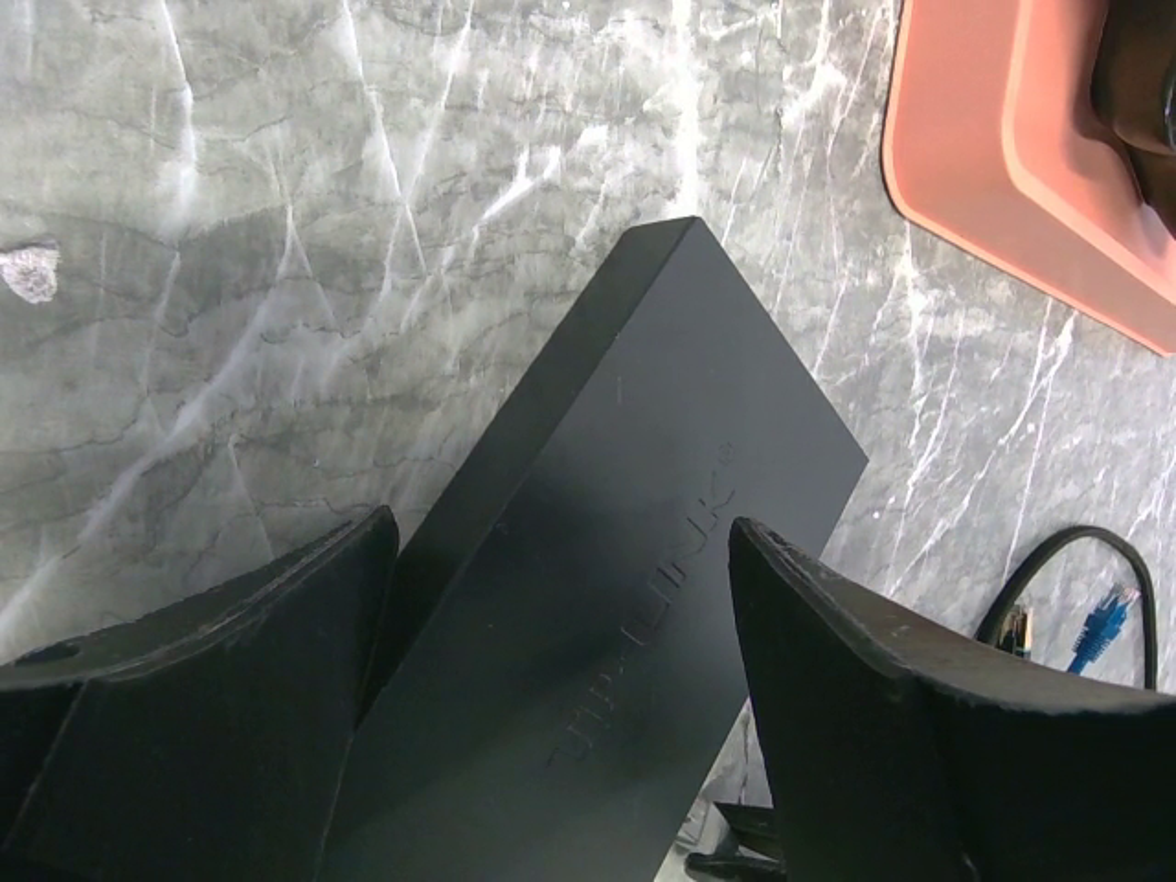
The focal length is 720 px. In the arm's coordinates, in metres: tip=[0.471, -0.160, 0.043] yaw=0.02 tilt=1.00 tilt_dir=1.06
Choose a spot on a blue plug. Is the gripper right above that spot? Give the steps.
Blue plug: pixel (1105, 623)
Where the gripper would land: (557, 531)
Error right in the picture ≈ 0.341 m
Error up in the picture ≈ -0.085 m
Picture right, in the arm's axes = (cos(yaw), sin(yaw)) = (cos(0.02), sin(0.02)) = (1.000, 0.020)
Picture up, in the arm's axes = (-sin(yaw), cos(yaw)) = (-0.020, 1.000)
Move = error right * picture right + error up * picture up = 0.341 * (1.000, 0.020) + (-0.085) * (-0.020, 1.000) = (0.343, -0.078) m
Goal = tip + move = (0.471, -0.160) + (0.343, -0.078) = (0.814, -0.238) m
Length of the move = sqrt(0.343^2 + (-0.078)^2) = 0.352 m
Lined up (within 0.02 m)? 0.352 >= 0.02, so no
